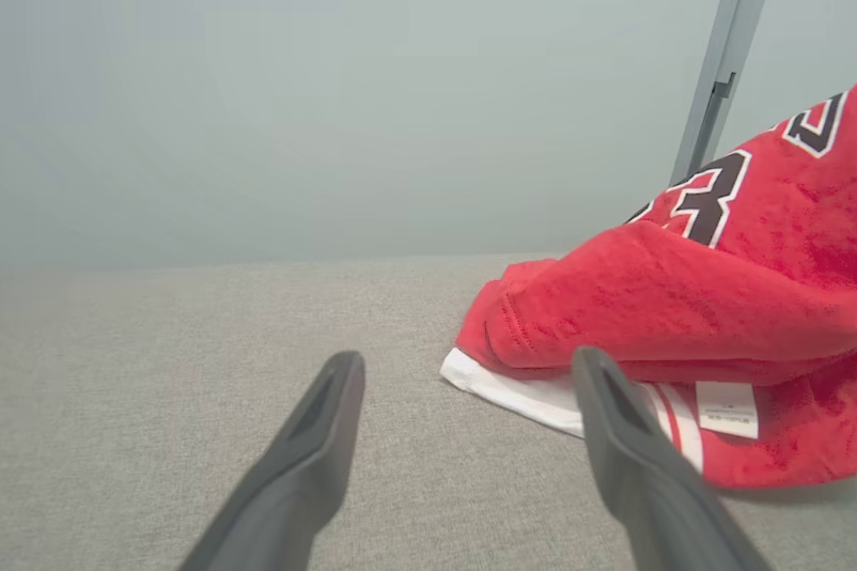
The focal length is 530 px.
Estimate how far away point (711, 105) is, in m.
0.763
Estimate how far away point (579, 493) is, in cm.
22.8
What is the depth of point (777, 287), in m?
0.219
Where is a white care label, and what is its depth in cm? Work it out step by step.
Pixel: (727, 409)
Edge pixels: (698, 410), (757, 410)
Apparent size = 757 - 698 = 59 px
Physical size ≈ 2.9 cm
Distance from the camera = focal length * physical size / apparent size = 530 * 2.9 / 59 = 26.1 cm
